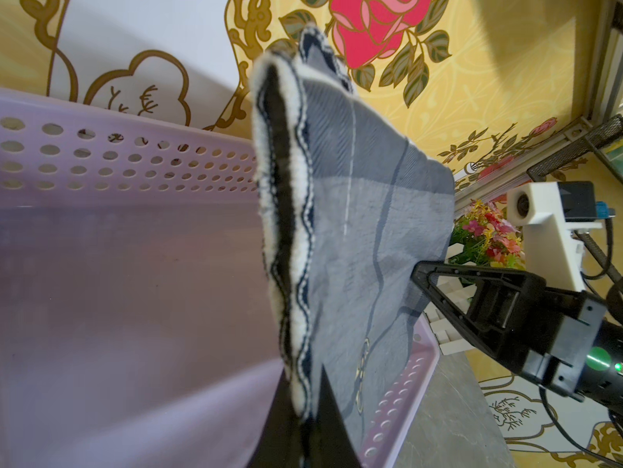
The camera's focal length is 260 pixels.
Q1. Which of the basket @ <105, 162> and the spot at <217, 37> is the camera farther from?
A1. spot at <217, 37>

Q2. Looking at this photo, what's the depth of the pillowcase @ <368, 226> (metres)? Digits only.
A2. 0.126

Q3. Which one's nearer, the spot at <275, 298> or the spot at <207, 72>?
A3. spot at <275, 298>

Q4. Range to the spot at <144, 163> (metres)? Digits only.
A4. 0.185

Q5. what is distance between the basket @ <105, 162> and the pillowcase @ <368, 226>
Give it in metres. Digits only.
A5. 0.175

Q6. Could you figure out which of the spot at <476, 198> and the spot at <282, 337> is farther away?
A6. spot at <476, 198>

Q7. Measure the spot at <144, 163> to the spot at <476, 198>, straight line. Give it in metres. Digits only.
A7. 0.691

